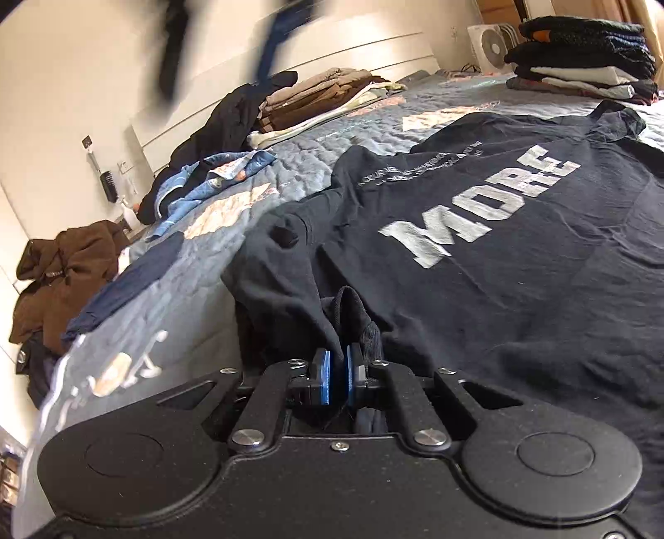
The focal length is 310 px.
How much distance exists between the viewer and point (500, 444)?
0.052 m

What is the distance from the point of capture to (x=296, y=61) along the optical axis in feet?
4.391

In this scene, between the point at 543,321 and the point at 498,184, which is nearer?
the point at 543,321

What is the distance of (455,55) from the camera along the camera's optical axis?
153.7 centimetres

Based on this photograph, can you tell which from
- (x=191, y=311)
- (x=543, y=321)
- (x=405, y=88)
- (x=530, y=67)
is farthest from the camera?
(x=405, y=88)

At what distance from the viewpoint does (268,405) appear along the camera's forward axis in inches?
2.89

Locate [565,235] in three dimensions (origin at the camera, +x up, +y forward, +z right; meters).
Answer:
(0.030, 0.195, 0.177)

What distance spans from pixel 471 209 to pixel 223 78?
5.110 ft

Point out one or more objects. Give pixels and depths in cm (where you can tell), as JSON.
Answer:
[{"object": "wide bed", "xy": [299, 137]}, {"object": "brown jacket", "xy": [62, 274]}, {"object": "black T-shirt", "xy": [519, 257], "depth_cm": 20.0}]

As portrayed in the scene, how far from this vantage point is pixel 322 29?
1.292 metres

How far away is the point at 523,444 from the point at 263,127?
1.260 m

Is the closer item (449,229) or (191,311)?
(449,229)

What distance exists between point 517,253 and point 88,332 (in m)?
0.607

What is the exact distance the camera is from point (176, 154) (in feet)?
3.734

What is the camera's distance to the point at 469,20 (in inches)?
56.58

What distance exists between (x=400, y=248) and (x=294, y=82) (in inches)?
47.42

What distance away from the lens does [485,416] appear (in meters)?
0.063

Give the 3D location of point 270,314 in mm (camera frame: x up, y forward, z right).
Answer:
(-22, 163, -37)
